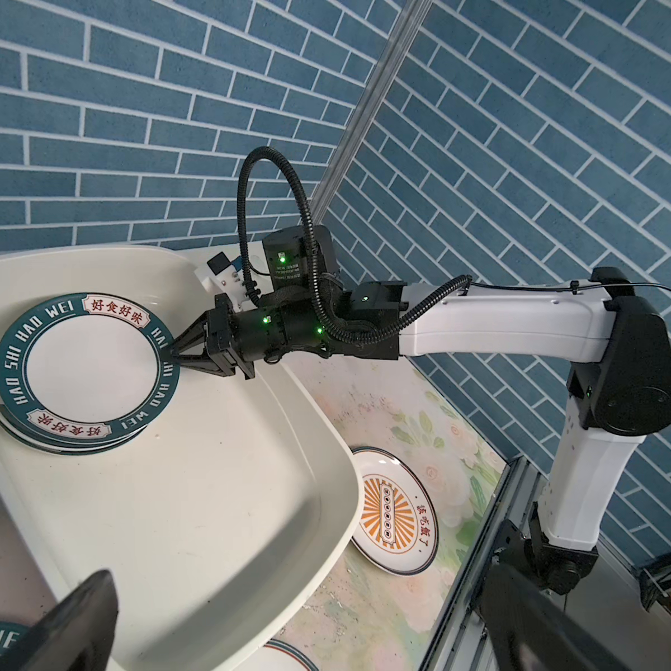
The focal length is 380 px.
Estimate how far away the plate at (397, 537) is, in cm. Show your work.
Physical size ≈ 16.7 cm
Edges: (395, 456), (395, 573)
Size in the image = 573 - 456 = 117 px
Depth = focal length * physical size / size in the image = 380 * 16.7 / 117 = 54.2 cm
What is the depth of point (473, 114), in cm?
71.8
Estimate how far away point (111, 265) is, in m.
0.517
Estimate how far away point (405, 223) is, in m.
0.858
